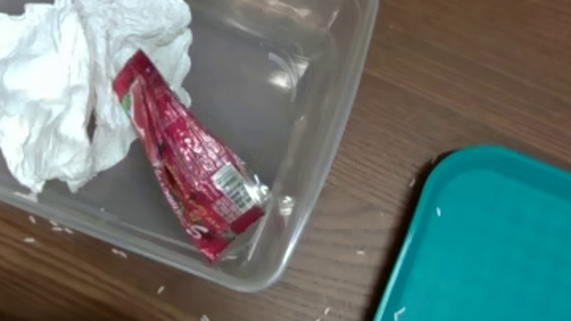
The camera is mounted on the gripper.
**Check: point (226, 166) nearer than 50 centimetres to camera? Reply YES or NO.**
YES

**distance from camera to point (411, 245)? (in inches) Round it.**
Its depth is about 14 inches.

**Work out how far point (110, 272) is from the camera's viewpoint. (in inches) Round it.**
It's roughly 13 inches from the lens.

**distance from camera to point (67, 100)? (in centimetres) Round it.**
33 centimetres, roughly.

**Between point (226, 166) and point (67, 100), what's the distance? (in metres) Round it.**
Best guess: 0.12 metres.

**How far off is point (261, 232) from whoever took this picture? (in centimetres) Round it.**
35 centimetres, roughly.

